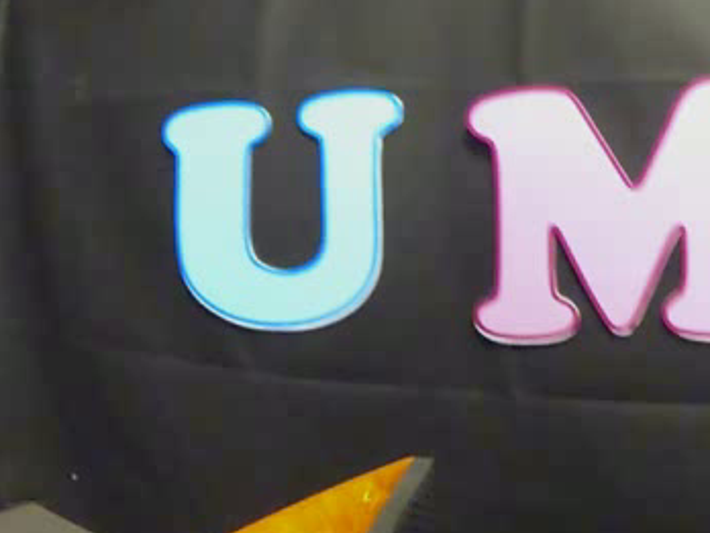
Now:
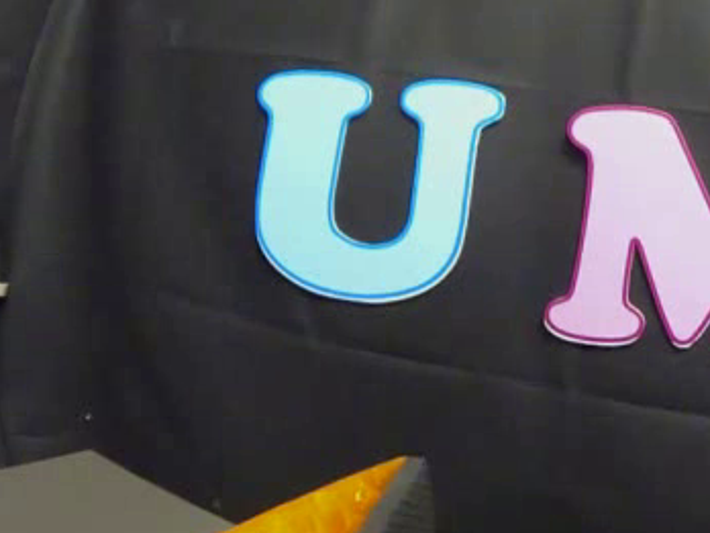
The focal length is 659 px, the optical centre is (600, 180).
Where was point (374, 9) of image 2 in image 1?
[263, 31]
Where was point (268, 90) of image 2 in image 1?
[171, 130]
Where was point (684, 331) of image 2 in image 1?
[621, 317]
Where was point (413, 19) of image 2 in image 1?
[301, 35]
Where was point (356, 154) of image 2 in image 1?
[264, 180]
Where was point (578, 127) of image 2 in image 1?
[477, 118]
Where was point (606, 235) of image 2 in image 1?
[523, 226]
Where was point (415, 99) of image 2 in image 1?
[312, 115]
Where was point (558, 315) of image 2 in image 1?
[488, 317]
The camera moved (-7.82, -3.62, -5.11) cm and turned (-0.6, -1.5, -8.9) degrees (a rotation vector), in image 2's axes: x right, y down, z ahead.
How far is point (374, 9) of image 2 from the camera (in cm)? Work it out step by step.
In image 1: (263, 31)
Lens distortion: too large to triangulate
Depth ~ 78.4 cm
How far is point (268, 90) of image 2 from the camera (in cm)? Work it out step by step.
In image 1: (171, 130)
Lens distortion: too large to triangulate
Depth ~ 78.0 cm
